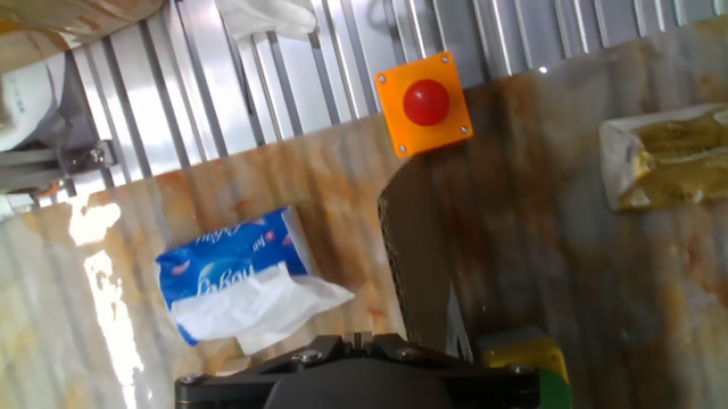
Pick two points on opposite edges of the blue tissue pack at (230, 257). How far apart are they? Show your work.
Actual size ≈ 13.5 cm
Endpoints: (158, 276), (292, 241)
Size in pixels = √((292 − 158)² + (276 − 241)²) = 138 px
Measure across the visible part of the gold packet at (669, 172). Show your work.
Actual size ≈ 9.2 cm
Endpoints: (661, 113), (674, 205)
Size in pixels = √((674 − 661)² + (205 − 113)²) = 93 px
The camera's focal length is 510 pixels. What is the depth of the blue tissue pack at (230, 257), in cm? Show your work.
Depth = focal length × actual size / size in pixels = 510 × 13.5 / 138 = 49.9 cm
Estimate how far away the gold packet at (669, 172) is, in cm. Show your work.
Depth = focal length × actual size / size in pixels = 510 × 9.2 / 93 = 50.5 cm
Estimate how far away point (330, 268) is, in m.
0.539
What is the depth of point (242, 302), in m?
0.486
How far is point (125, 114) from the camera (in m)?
0.517
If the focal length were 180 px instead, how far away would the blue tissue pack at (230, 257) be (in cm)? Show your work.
Depth = focal length × actual size / size in pixels = 180 × 13.5 / 138 = 17.6 cm
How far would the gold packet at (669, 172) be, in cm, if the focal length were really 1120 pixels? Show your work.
Depth = focal length × actual size / size in pixels = 1120 × 9.2 / 93 = 110.8 cm
